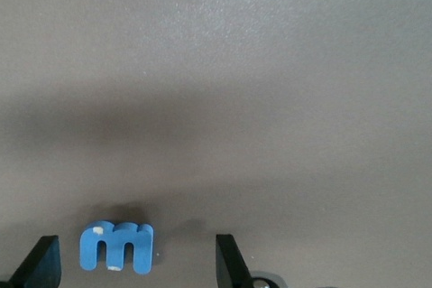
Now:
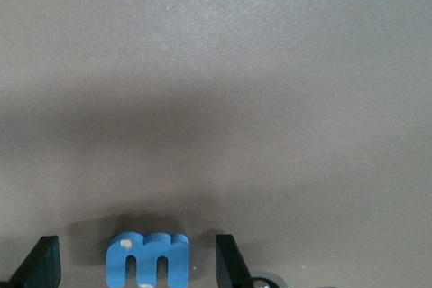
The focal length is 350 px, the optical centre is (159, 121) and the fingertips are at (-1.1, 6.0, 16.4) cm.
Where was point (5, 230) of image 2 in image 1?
out of view
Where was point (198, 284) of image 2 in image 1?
[160, 268]
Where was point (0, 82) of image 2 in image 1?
out of view
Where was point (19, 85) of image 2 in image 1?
[11, 89]
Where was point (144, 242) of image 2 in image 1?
[114, 229]
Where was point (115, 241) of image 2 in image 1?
[89, 228]
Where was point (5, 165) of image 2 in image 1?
out of view
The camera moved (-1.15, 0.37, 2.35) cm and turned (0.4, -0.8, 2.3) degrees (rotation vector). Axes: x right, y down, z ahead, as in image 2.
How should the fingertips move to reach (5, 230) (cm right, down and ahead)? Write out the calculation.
In image 1: out of view, so can't triangulate
Estimated depth ≈ 15.7 cm
Right of the camera = (x - centre x) × depth / focal length = (5 - 159) × 15.7 / 350 = -6.9 cm
Down from the camera = (y - centre y) × depth / focal length = (230 - 121) × 15.7 / 350 = 4.9 cm
From the fingertips = (right, down, depth) - fingertips = (-6.9, 4.9, 15.7) - (-1.1, 6.0, 16.4) = (-5.8, -1.1, -0.7) cm
Would the fingertips close on that exact spot? no
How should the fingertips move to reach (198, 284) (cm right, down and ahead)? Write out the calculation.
In image 1: (160, 268)
Lens distortion: small
Without the rotation = (160, 268) rotated by (-0.4, 0.8, -2.3) degrees = (171, 271)
Disparity in x = 171 - 198 = -27 px
Pixels from centre = 171 - 159 = 12 px
Depth = (focal length × move right - pixels from centre × move ahead) / disparity = (350 × (-1.15) - 12 × 2.35) / (-27) = (-402.5 - 28.2) / (-27) = -430.7 / (-27) = 16.0 cm
Right of the camera = (x - centre x) × depth / focal length = (198 - 159) × 16.0 / 350 = 1.8 cm
Down from the camera = (y - centre y) × depth / focal length = (284 - 121) × 16.0 / 350 = 7.5 cm
From the fingertips = (right, down, depth) - fingertips = (1.8, 7.5, 16.0) - (-1.1, 6.0, 16.4) = (2.9, 1.5, -0.4) cm
Would the fingertips close on that exact spot? maybe
